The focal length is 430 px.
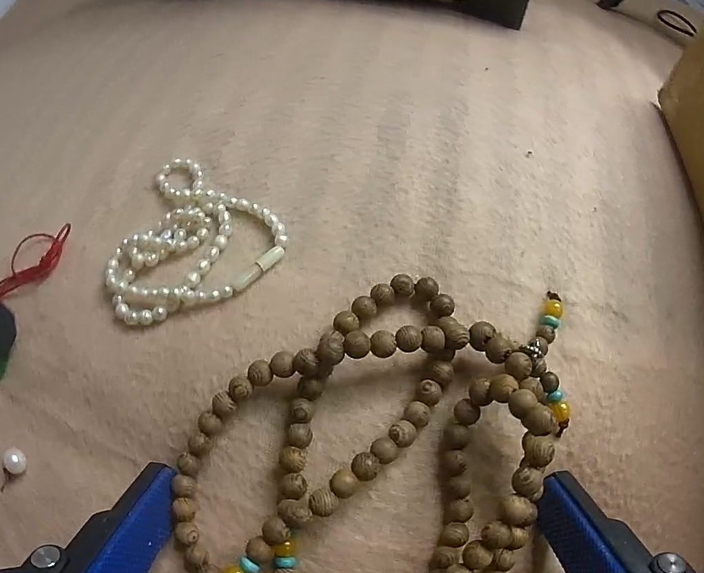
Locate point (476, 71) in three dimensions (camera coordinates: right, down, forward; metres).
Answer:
(0.052, -0.094, 0.161)

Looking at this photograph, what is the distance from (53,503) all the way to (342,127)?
0.500ft

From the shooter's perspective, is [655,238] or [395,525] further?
[655,238]

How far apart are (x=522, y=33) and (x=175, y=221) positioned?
189 millimetres

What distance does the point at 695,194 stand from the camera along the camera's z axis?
0.436 feet

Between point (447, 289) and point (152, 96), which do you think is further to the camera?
point (152, 96)

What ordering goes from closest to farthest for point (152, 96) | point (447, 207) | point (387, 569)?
point (387, 569) → point (447, 207) → point (152, 96)

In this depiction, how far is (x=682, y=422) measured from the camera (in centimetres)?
9.5

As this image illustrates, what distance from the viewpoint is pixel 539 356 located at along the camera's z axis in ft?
0.338

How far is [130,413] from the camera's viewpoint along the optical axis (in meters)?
0.101

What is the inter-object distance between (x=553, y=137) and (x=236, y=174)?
11.6cm

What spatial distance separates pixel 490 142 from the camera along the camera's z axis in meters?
0.141

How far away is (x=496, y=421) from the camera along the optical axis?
0.098 metres

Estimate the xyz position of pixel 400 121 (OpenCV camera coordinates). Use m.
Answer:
(0.017, -0.060, 0.145)

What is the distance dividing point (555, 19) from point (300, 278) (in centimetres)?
21.9

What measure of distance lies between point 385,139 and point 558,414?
102 millimetres

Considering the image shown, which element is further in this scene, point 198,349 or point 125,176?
point 125,176

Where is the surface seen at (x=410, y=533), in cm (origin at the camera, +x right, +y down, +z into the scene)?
(1.4, 5.7, 8.7)

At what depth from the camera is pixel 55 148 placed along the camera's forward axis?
0.489ft

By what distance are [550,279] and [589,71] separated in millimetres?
132

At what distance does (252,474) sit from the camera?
3.70 inches

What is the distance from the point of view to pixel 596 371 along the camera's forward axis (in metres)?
0.103

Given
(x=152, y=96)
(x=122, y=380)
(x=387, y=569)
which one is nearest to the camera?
(x=387, y=569)
